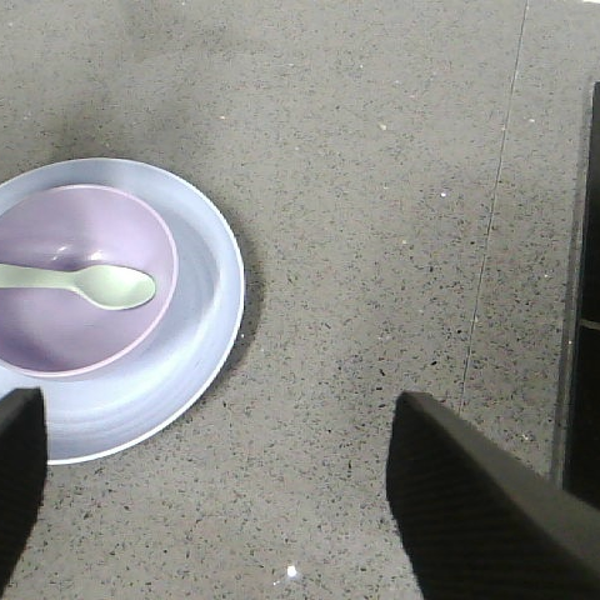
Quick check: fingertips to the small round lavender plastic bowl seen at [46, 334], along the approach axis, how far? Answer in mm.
263
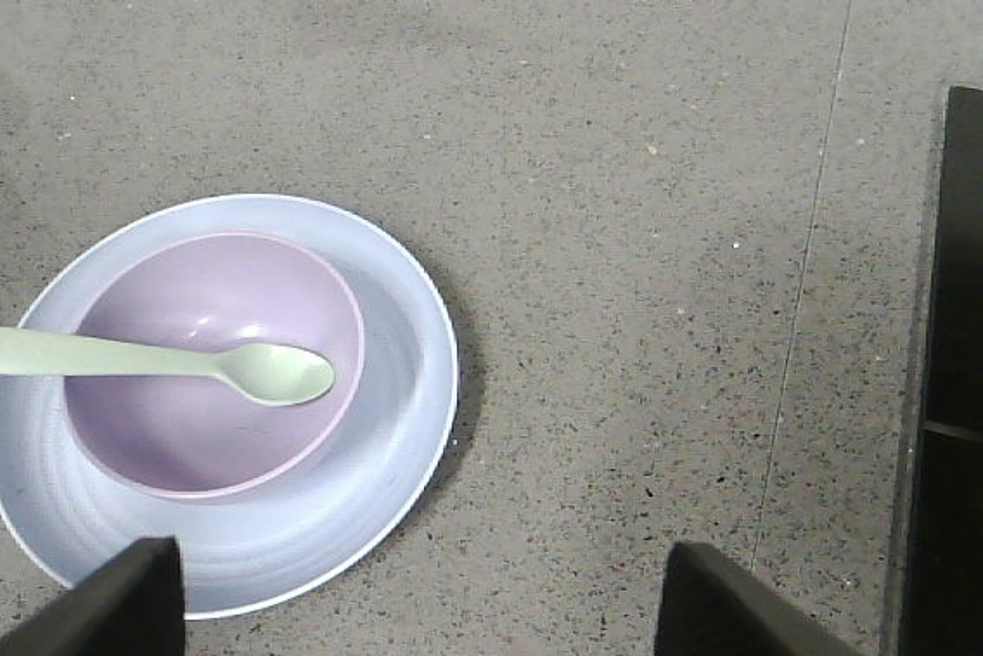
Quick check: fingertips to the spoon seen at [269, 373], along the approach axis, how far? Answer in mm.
281
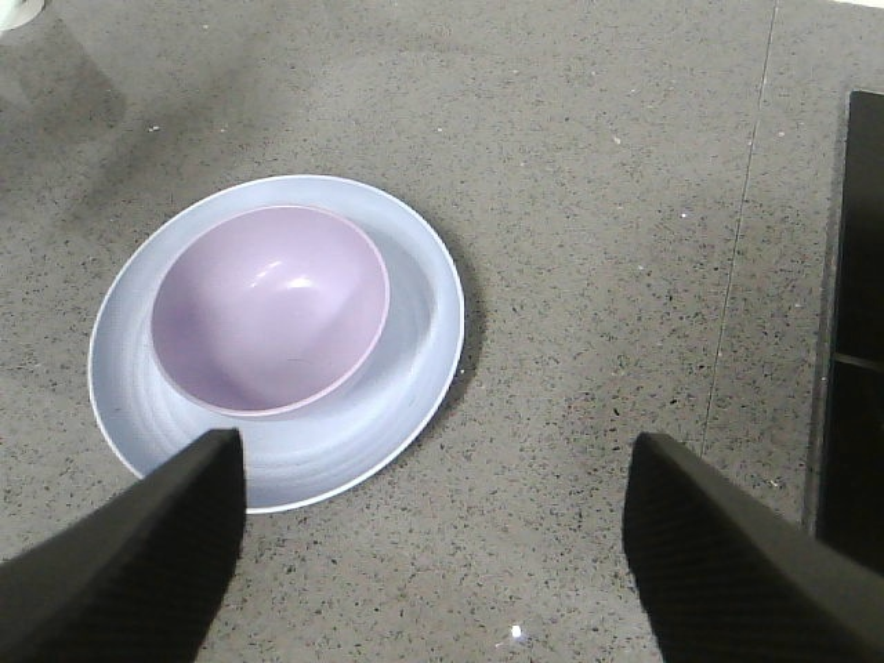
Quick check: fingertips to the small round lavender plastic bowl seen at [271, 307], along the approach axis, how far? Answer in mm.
294
